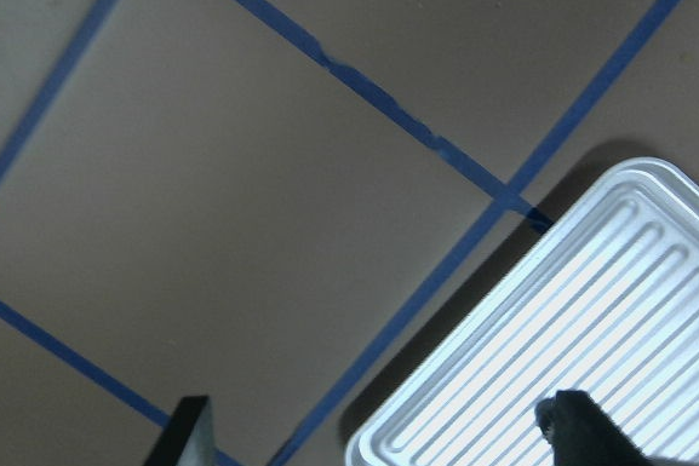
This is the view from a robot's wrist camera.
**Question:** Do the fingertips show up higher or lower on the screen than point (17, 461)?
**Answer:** Higher.

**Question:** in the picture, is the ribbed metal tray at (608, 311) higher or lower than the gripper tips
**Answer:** Higher.

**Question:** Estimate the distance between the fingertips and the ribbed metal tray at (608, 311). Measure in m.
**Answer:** 0.217 m.

